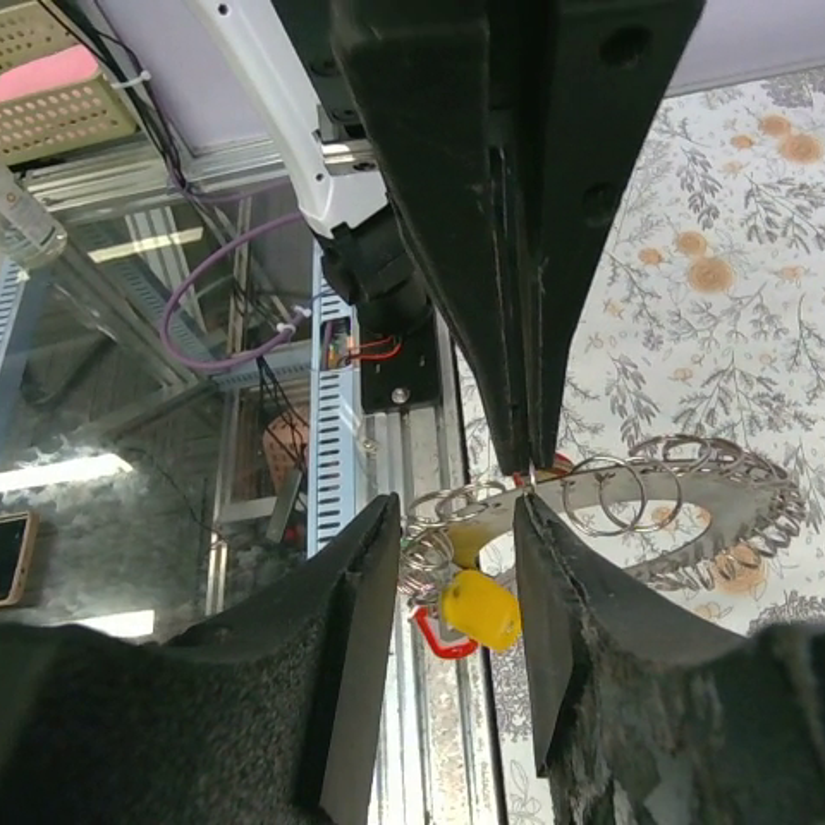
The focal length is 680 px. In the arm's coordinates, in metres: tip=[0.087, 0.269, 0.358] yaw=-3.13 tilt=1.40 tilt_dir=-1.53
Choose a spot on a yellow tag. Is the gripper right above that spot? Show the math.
Yellow tag: pixel (480, 609)
Spot straight below the gripper: (553, 704)
Offset right in the picture ≈ -0.010 m
Offset up in the picture ≈ 0.002 m
Picture right, in the arm's axes = (cos(yaw), sin(yaw)) = (cos(-3.13), sin(-3.13)) = (-1.000, -0.012)
Picture up, in the arm's axes = (-sin(yaw), cos(yaw)) = (0.012, -1.000)
Move = offset right · picture right + offset up · picture up = -0.010 · (-1.000, -0.012) + 0.002 · (0.012, -1.000) = (0.010, -0.002) m
New position = tip + move = (0.087, 0.269) + (0.010, -0.002) = (0.097, 0.267) m
Distance to move = √(0.010² + (-0.002)²) = 0.010 m
Lined up (within 0.02 m)? 0.010 < 0.02, so yes
